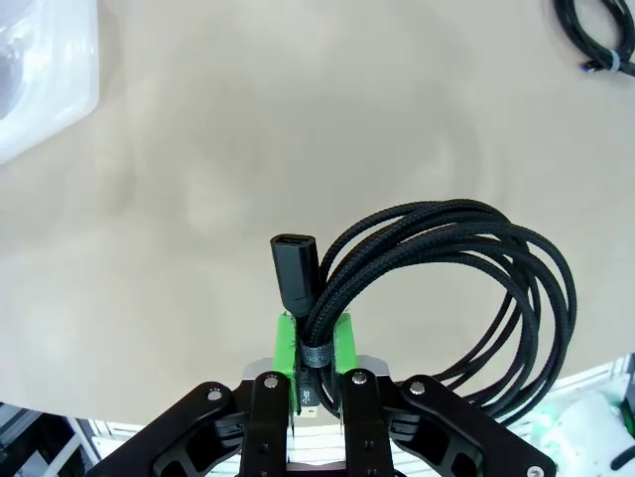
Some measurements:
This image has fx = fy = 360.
Prompt: Which is closest to the camera between the surface at <471, 405> and the surface at <488, 96>? Reply in plain English.
Response: The surface at <471, 405> is nearer.

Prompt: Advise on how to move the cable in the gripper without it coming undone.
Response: Keep a firm grip around the strap that binds the loops, and move it gently so the loops don't snag.

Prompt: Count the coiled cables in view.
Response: There are two coiled cables, one in the gripper and one partly visible at the top right.

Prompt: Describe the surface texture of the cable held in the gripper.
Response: It has a braided, woven-looking texture.

Prompt: Find the distance between the surface at <297, 377> and the camera. Reply in plain English.
Response: It's about 4.7 in away.

Prompt: Estimate the distance from the camera to the surface at <191, 302>. Reply in plain English.
Response: About 12.8 in.

Prompt: Compared with the spot at <296, 267>, is the surface at <256, 228> closer to the camera? Reply YES or NO.
Response: NO

